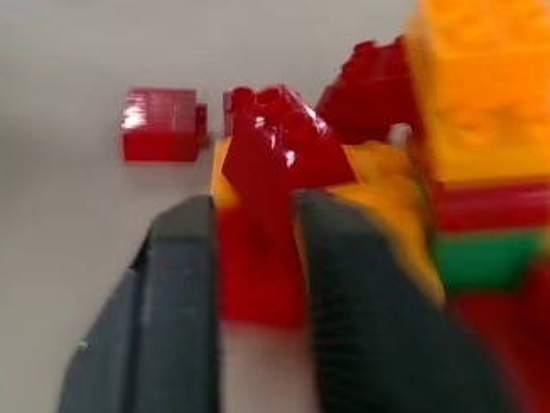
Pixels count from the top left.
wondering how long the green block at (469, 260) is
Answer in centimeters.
2.4 cm.

